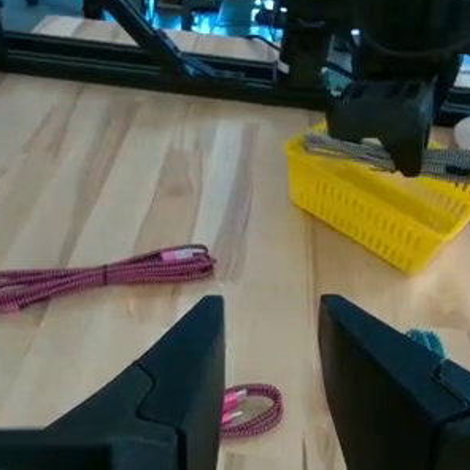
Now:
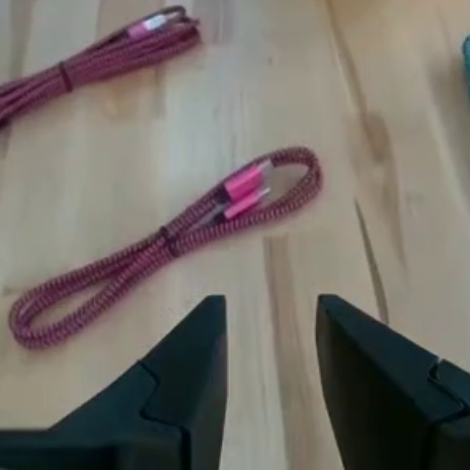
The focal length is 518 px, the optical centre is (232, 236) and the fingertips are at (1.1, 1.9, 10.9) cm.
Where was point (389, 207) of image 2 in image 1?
[328, 450]
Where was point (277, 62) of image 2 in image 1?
[267, 306]
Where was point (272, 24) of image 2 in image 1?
[269, 277]
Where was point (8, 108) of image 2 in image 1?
[55, 288]
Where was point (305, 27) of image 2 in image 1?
[293, 286]
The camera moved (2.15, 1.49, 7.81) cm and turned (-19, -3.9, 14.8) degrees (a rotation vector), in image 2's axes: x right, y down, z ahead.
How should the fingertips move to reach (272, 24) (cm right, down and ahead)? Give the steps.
In image 1: (269, 277)
Lens distortion: small
With the camera's turn undone = (269, 277) rotated by (19, 3.9, -14.8) degrees = (293, 88)
Parallax in y = 88 - 24 = 64 px
Pixels from centre = 88 - 236 = -148 px
Depth = (focal length · move down - pixels from centre · move ahead) / parallax = (518 · 1.49 - (-148) · 7.81) / 64 = (771.82 - (-1155.88)) / 64 = 1927.7 / 64 = 30.1 cm
Right of the camera = (x - centre x) · depth / focal length = (272 - 232) · 30.1 / 518 = 2.3 cm
Down from the camera = (y - centre y) · depth / focal length = (24 - 236) · 30.1 / 518 = -12.3 cm
From the fingertips = (right, down, depth) - fingertips = (2.3, -12.3, 30.1) - (1.1, 1.9, 10.9) = (1.2, -14.2, 19.2) cm
Between the fingers? no
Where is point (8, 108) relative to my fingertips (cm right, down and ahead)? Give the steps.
In image 1: (55, 288)
Lens distortion: small
With the camera's turn undone = (55, 288) rotated by (19, 3.9, -14.8) degrees = (89, 156)
Parallax in x = 89 - 8 = 81 px
Pixels from centre = 89 - 232 = -143 px
Depth = (focal length · move right - pixels from centre · move ahead) / parallax = (518 · 2.15 - (-143) · 7.81) / 81 = (1113.7 - (-1116.83)) / 81 = 2230.53 / 81 = 27.5 cm
Right of the camera = (x - centre x) · depth / focal length = (8 - 232) · 27.5 / 518 = -11.9 cm
Down from the camera = (y - centre y) · depth / focal length = (108 - 236) · 27.5 / 518 = -6.8 cm
From the fingertips = (right, down, depth) - fingertips = (-11.9, -6.8, 27.5) - (1.1, 1.9, 10.9) = (-13.0, -8.7, 16.6) cm
Between the fingers? no
